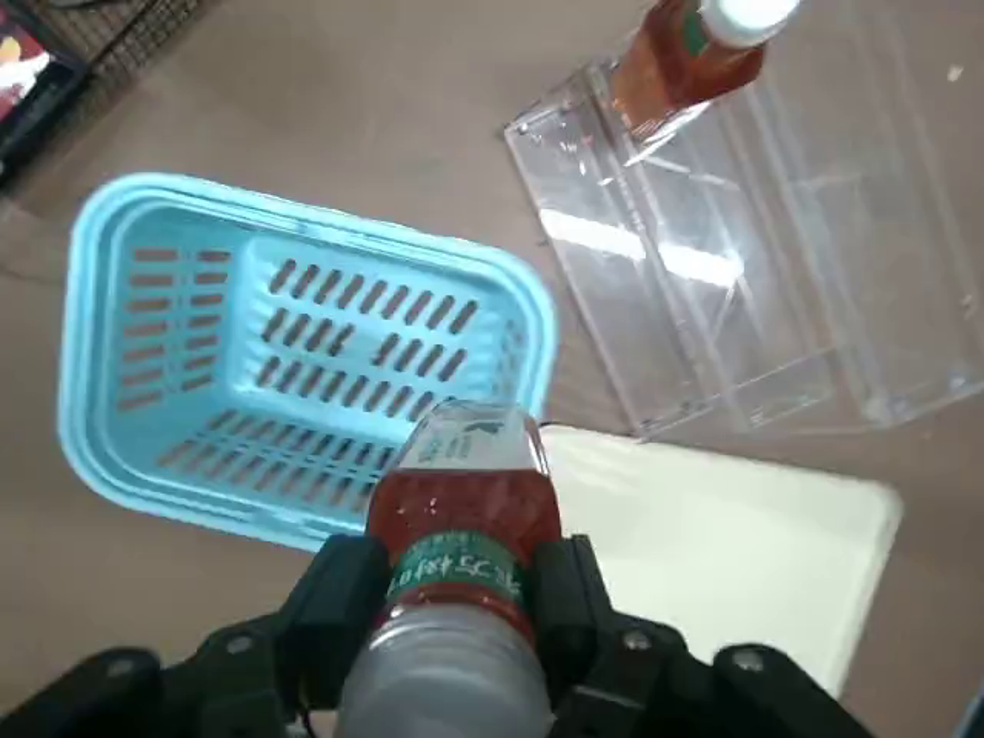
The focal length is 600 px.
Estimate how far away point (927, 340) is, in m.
0.56
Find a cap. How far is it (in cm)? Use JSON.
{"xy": [743, 23], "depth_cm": 25.9}
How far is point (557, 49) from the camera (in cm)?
51.8
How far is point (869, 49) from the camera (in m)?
0.51
